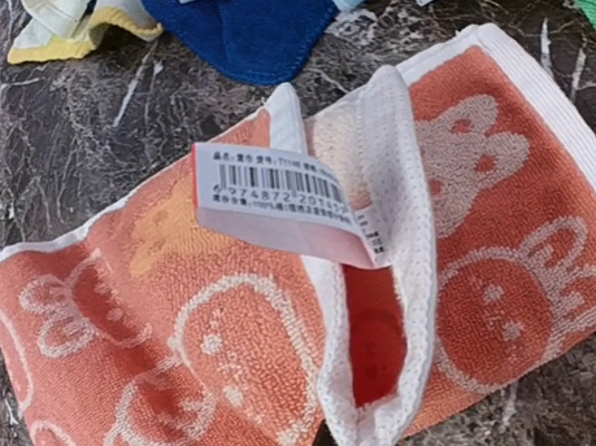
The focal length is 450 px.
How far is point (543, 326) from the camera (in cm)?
12.3
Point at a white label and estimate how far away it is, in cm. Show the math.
Location: (273, 199)
Endpoints: (279, 250), (300, 154)
Span in pixels = √((300 − 279)² + (250 − 154)²) = 98 px
Actual span ≈ 2.0 cm
Depth = focal length × actual span / span in pixels = 450 × 2.0 / 98 = 9.2 cm
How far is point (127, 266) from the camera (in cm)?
15.8
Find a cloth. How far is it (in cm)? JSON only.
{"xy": [113, 313], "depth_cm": 15.8}
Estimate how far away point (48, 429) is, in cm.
14.1
